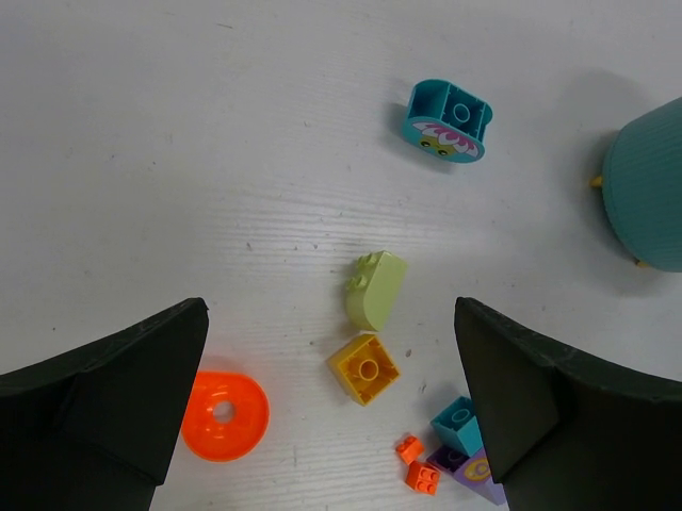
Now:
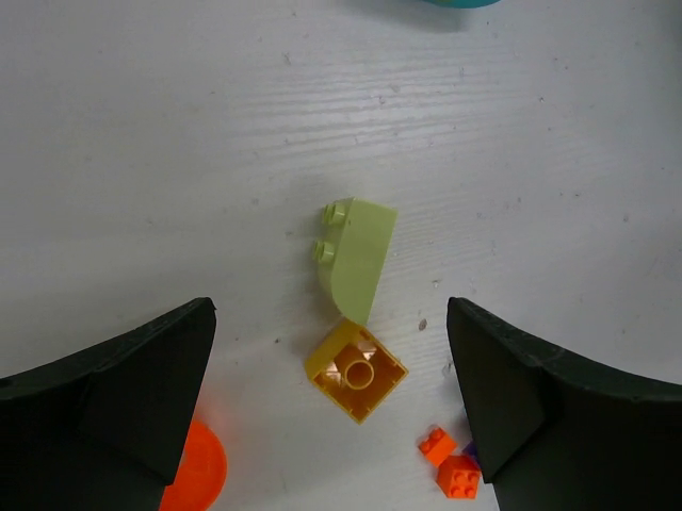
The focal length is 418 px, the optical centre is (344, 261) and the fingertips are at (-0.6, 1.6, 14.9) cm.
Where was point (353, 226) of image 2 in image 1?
[382, 267]
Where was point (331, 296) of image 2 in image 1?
[362, 310]
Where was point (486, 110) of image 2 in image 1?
[460, 221]
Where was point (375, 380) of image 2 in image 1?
[378, 376]
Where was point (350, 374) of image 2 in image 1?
[362, 368]
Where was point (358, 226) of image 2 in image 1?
[385, 267]
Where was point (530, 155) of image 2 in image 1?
[485, 254]
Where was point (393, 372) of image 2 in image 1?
[391, 372]
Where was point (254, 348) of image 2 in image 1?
[295, 345]
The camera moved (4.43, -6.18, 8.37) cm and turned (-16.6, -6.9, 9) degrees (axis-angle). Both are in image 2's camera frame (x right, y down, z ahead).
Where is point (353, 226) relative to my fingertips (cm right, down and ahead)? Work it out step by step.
Match in image 1: (382, 267)
Lens distortion: small
With the camera's turn undone = (382, 267) rotated by (16.6, 6.9, -9) degrees = (427, 131)
Disparity in y = 131 - 226 = -95 px
Pixels from centre = 131 - 261 = -130 px
Depth = (focal length * move down - pixels from centre * move ahead) / disparity = (418 * (-6.18) - (-130) * 8.37) / (-95) = (-2583.24 - (-1088.1)) / (-95) = -1495.14 / (-95) = 15.7 cm
Right of the camera = (x - centre x) * depth / focal length = (353 - 344) * 15.7 / 418 = 0.3 cm
Down from the camera = (y - centre y) * depth / focal length = (226 - 261) * 15.7 / 418 = -1.3 cm
Offset = (right, down, depth) - fingertips = (0.3, -1.3, 15.7) - (-0.6, 1.6, 14.9) = (0.9, -2.9, 0.8) cm
Between the fingers? no
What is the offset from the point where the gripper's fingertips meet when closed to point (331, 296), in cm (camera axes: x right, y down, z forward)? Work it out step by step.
Match in image 1: (362, 310)
Lens distortion: small
With the camera's turn undone = (362, 310) rotated by (16.6, 6.9, -9) degrees = (411, 181)
Disparity in y = 181 - 296 = -115 px
Pixels from centre = 181 - 261 = -80 px
Depth = (focal length * move down - pixels from centre * move ahead) / disparity = (418 * (-6.18) - (-80) * 8.37) / (-115) = (-2583.24 - (-669.6)) / (-115) = -1913.64 / (-115) = 16.6 cm
Right of the camera = (x - centre x) * depth / focal length = (331 - 344) * 16.6 / 418 = -0.5 cm
Down from the camera = (y - centre y) * depth / focal length = (296 - 261) * 16.6 / 418 = 1.4 cm
Offset = (right, down, depth) - fingertips = (-0.5, 1.4, 16.6) - (-0.6, 1.6, 14.9) = (0.1, -0.2, 1.7) cm
Between the fingers? maybe
